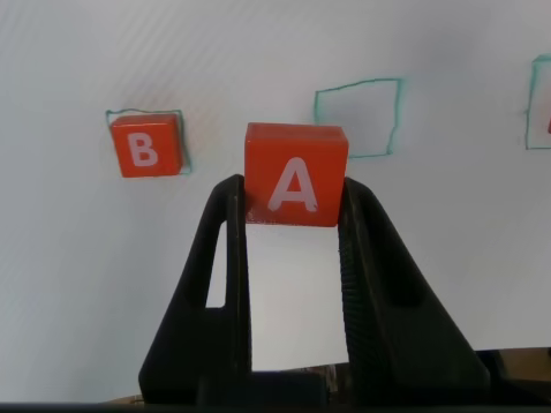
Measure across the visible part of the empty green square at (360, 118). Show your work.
True span ≈ 4.3 cm
Edge pixels: (315, 122), (399, 116)
Span in the image = √((399 - 315)² + (122 - 116)²) = 84 px
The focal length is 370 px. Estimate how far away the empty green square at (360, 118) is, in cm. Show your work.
Distance from the camera = focal length · true span / span in the image = 370 · 4.3 / 84 = 18.9 cm
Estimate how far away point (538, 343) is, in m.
0.270
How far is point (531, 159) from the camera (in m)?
0.203
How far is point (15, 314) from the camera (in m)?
0.263
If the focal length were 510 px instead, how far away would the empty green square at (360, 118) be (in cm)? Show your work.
Distance from the camera = focal length · true span / span in the image = 510 · 4.3 / 84 = 26.1 cm
